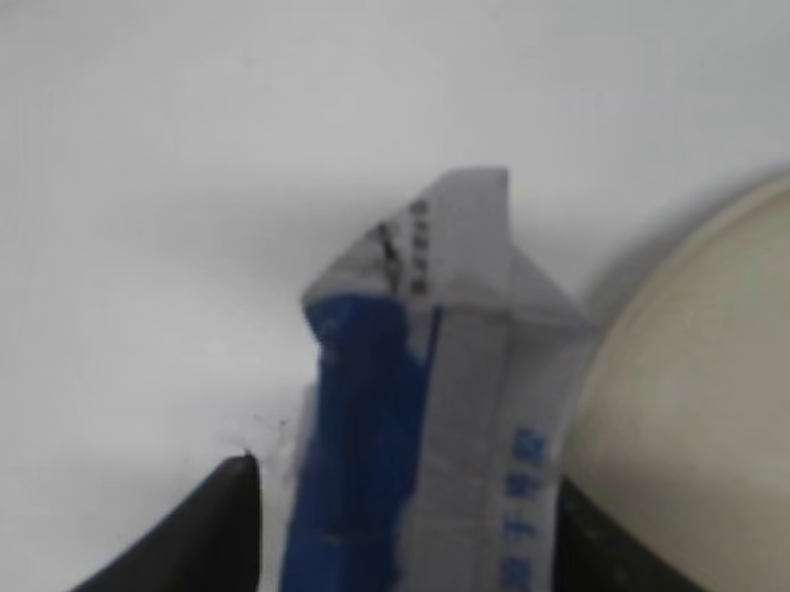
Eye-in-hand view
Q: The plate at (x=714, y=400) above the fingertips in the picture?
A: Yes.
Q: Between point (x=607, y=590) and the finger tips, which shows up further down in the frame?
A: In the frame, point (x=607, y=590) appears further down.
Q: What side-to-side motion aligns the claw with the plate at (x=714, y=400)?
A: The side-to-side move that centers the gripper on the plate at (x=714, y=400) is 3.0 inches right.
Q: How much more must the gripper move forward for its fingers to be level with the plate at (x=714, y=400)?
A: Along the tool axis, the plate at (x=714, y=400) sits beyond the tool tip by 1.9 inches.
